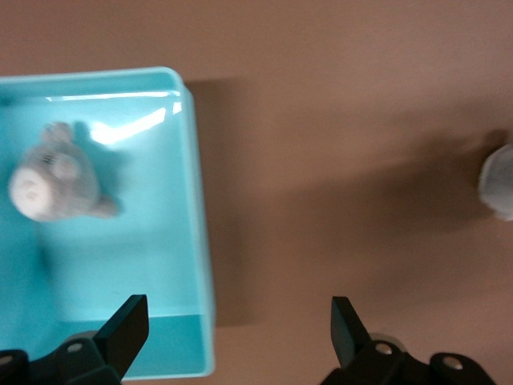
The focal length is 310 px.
(1) Would the horizontal pixel coordinate of the centre be smaller than that of the blue container @ column 70, row 270?
Solution: no
(2) Would pulling the blue container @ column 70, row 270 to the left bring it closer to the centre of the photo?
Solution: no
